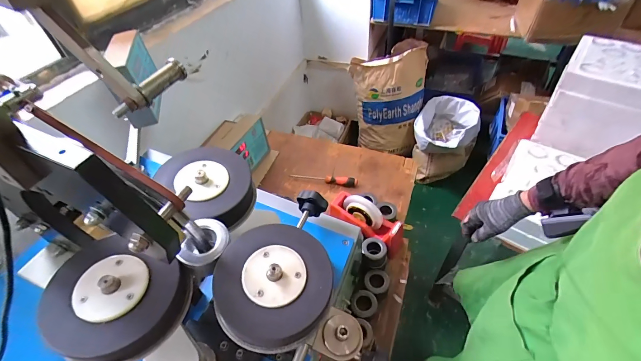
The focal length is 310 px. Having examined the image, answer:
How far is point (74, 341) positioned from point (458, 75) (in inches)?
104.80

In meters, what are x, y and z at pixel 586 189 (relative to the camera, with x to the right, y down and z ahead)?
(0.393, 0.013, 0.454)

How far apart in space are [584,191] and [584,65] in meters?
0.514

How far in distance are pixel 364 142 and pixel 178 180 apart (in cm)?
147.0

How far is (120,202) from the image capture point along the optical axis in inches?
10.20

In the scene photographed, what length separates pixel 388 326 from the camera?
690mm

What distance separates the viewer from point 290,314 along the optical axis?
0.328 m

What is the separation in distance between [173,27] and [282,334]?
104.8cm

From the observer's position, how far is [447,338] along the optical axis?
1.180 m

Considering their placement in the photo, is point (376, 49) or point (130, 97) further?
point (376, 49)

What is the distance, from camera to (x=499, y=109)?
165.6cm

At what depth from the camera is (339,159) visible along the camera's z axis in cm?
110.9

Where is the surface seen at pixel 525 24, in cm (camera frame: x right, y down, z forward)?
(82.8, -63.0, 124.0)

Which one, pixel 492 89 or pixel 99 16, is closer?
pixel 99 16

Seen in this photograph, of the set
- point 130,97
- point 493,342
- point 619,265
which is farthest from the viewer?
point 493,342

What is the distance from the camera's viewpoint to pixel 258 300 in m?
0.331

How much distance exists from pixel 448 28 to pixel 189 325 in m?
1.787

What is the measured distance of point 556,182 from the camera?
48.7cm

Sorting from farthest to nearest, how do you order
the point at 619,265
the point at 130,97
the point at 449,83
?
the point at 449,83 → the point at 619,265 → the point at 130,97

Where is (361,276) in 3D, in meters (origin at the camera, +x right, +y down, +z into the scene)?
(0.100, 0.232, 0.753)

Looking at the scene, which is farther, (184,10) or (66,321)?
(184,10)

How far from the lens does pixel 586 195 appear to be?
459 mm

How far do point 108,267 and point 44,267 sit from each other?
233mm
